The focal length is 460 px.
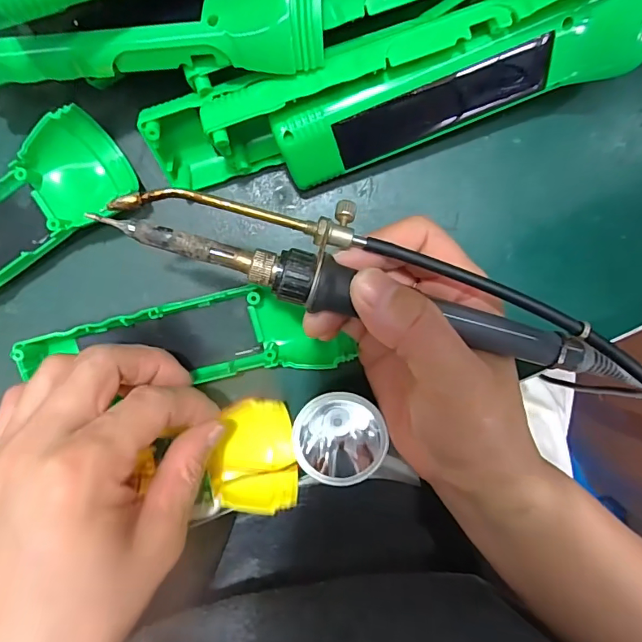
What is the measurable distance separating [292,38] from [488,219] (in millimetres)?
132

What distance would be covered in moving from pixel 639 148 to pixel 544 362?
135mm

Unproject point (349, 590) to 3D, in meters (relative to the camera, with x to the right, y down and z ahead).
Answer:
(0.014, 0.137, 0.242)

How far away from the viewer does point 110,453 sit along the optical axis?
0.516ft

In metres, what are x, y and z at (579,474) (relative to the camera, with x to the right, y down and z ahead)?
(0.536, 0.316, 0.996)

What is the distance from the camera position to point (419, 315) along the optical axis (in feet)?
0.501

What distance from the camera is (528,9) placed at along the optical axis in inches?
6.75

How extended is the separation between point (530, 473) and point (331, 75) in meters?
0.176

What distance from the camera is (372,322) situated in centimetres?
15.8

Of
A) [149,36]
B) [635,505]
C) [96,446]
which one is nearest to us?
[96,446]

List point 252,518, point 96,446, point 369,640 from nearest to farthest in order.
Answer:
point 96,446 < point 369,640 < point 252,518

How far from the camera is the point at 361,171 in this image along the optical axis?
235 millimetres

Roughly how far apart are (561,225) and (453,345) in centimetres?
12.7

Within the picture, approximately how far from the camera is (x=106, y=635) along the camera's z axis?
15.4 centimetres

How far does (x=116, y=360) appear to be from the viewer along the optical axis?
0.186 metres

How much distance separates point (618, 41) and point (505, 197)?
76mm

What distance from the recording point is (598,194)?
0.237 metres

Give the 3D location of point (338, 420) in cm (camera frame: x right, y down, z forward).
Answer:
(0.9, 5.2, 24.5)

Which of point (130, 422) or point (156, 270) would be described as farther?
point (156, 270)

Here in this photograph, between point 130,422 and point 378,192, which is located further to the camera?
point 378,192

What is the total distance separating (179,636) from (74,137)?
251 mm

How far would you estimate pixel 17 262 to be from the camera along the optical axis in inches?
8.63

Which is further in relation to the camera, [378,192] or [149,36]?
[378,192]
